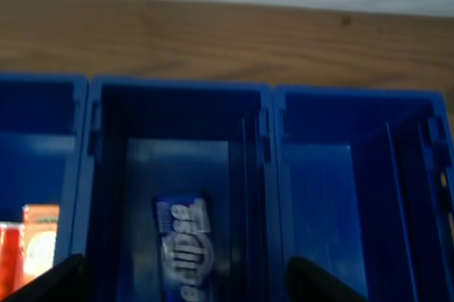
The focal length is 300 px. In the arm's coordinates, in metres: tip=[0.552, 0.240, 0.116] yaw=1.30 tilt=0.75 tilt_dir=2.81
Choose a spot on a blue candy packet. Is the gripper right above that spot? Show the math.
Blue candy packet: pixel (186, 249)
Spot straight below the gripper: (185, 250)
Gap right in the image ~ 0.001 m
Gap up in the image ~ 0.000 m
Image right, in the arm's axes = (cos(yaw), sin(yaw)) = (cos(1.30), sin(1.30)) = (0.267, 0.964)
Image up, in the arm's axes = (-sin(yaw), cos(yaw)) = (-0.964, 0.267)
Move = gap right * image right + gap up * image up = 0.001 * (0.267, 0.964) + 0.000 * (-0.964, 0.267) = (0.000, 0.001) m
Goal = tip + move = (0.552, 0.240) + (0.000, 0.001) = (0.552, 0.241) m
Length of the move = sqrt(0.000**2 + 0.001**2) = 0.001 m
Lined up (within 0.02 m)? 0.001 < 0.02, so yes
